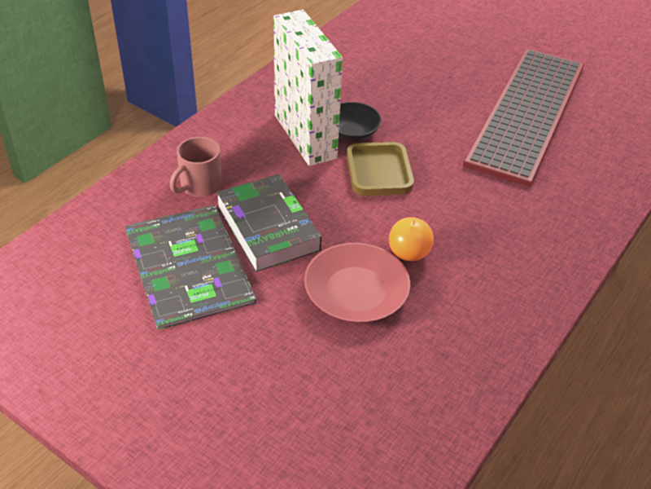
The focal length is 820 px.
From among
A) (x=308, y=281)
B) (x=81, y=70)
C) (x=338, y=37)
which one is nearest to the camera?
(x=308, y=281)

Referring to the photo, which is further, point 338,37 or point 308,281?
point 338,37

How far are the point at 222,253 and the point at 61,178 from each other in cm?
152.0

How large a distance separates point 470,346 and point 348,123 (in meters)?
0.565

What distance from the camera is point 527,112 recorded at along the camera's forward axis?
163.3 centimetres

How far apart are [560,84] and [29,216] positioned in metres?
1.655

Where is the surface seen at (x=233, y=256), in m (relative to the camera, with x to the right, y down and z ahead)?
(-0.150, 0.019, 1.340)

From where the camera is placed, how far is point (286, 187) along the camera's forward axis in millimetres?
1427

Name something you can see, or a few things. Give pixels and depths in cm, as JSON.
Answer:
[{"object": "book", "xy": [268, 222], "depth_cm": 136.3}, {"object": "bowl", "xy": [357, 121], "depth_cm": 161.4}, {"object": "tray", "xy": [379, 169], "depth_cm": 151.7}]

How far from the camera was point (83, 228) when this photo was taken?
1387 millimetres

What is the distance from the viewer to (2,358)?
3.923 ft

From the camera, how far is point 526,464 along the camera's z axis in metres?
2.003

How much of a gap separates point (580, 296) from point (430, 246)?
0.823 feet

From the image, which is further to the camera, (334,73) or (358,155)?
(358,155)

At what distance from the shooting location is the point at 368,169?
1.516m

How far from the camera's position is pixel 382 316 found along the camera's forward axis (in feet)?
4.081

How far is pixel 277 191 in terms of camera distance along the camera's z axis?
1.417m

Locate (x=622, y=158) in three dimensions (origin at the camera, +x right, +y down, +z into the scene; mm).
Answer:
(566, -163, 1567)
